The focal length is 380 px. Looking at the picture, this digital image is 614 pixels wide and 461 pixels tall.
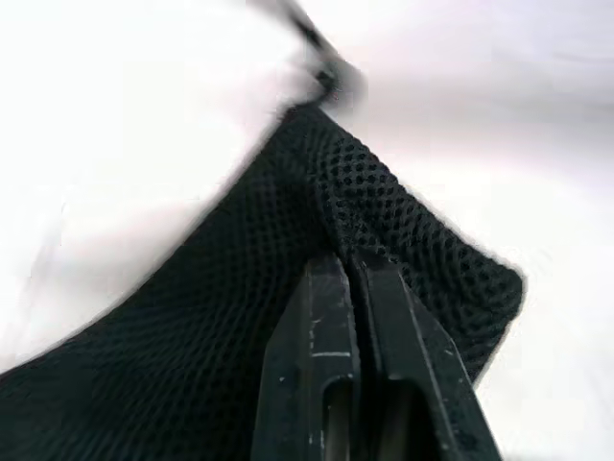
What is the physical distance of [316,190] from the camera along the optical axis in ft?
0.34

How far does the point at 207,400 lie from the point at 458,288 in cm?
6.7

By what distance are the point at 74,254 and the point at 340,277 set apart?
4.63 inches

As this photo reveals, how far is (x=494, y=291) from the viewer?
0.09 m

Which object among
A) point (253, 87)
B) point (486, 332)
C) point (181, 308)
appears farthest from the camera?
point (253, 87)

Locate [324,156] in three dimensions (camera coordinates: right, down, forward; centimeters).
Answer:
(0.5, -2.2, 11.0)

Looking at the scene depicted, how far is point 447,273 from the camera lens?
0.09 meters

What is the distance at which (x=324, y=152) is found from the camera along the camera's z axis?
0.365ft

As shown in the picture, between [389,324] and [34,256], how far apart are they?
149 millimetres

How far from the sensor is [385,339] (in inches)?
2.44

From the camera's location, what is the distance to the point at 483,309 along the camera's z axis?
9.0cm

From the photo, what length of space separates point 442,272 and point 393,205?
22mm

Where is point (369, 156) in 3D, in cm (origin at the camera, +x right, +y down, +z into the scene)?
(1.8, -2.2, 11.0)

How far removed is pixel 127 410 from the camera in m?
0.10

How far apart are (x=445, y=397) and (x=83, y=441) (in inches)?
3.71

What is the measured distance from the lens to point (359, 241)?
97 mm

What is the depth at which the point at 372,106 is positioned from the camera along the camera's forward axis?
0.430ft

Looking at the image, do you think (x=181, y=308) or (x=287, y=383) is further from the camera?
(x=181, y=308)

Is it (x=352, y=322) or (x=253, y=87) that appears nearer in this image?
(x=352, y=322)

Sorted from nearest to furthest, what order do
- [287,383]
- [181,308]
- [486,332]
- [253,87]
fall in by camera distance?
[287,383], [486,332], [181,308], [253,87]

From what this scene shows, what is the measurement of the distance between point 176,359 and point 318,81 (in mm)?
109

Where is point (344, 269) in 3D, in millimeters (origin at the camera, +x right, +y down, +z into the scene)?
(8, 8, 83)

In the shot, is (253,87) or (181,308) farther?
(253,87)
